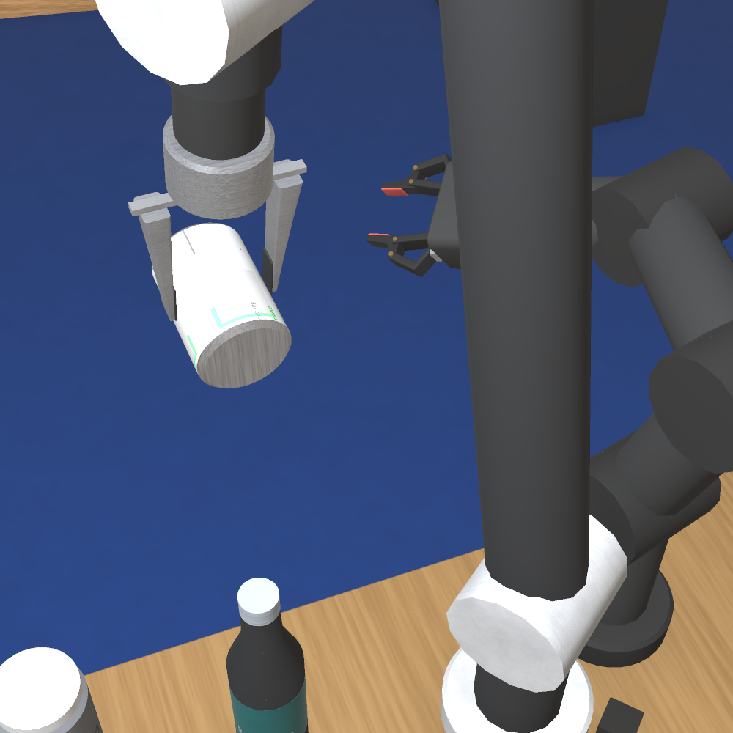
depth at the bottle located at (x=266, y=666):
911 mm
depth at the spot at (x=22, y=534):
2070 mm
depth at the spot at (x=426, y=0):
3237 mm
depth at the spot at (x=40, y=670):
924 mm
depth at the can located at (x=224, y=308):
878 mm
